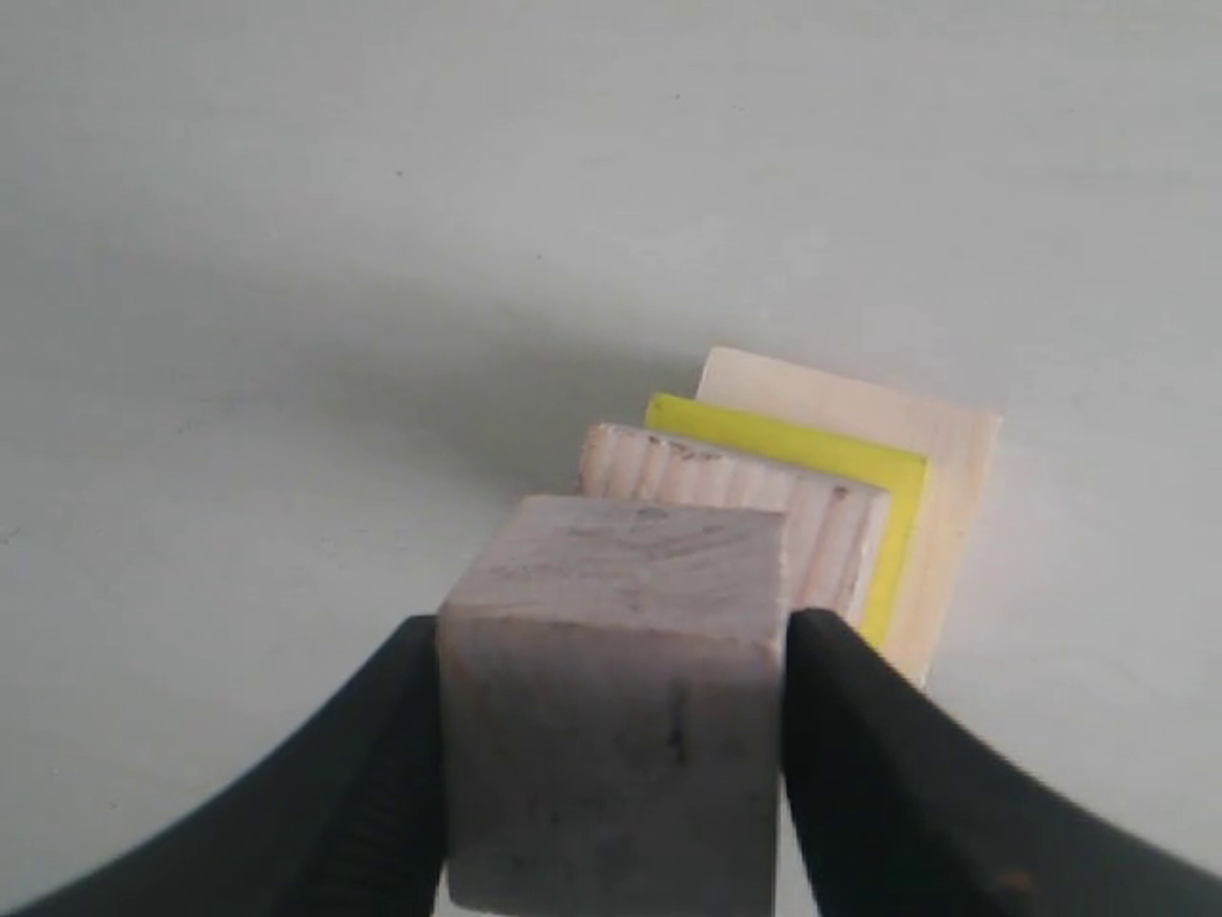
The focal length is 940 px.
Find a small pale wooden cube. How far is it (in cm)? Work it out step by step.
Location: (613, 631)
Edge pixels: (443, 706), (778, 706)
Size in pixels = 778 - 443 = 335 px
Actual size ≈ 3.6 cm
Distance = focal length × actual size / size in pixels = 940 × 3.6 / 335 = 10.1 cm
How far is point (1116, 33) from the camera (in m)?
0.308
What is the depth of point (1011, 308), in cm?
31.5
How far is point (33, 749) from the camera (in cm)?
45.3
